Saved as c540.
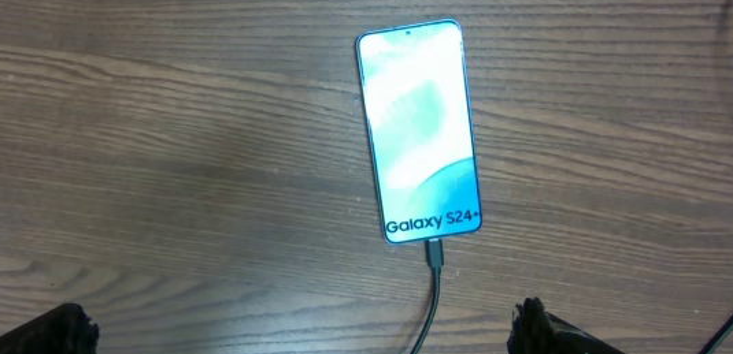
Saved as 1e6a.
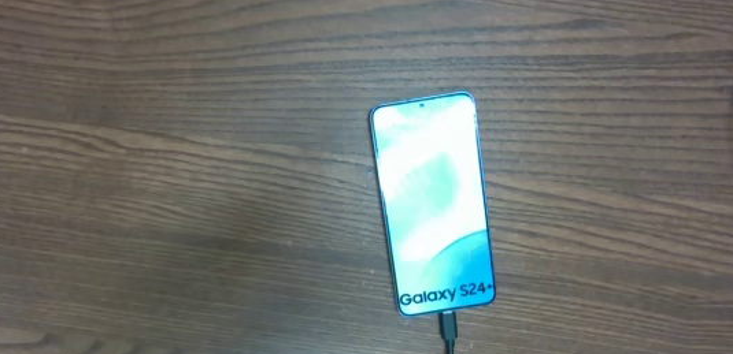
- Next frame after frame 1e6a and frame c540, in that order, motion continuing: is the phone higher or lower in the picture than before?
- Higher.
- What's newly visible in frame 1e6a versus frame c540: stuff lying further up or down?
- Up.
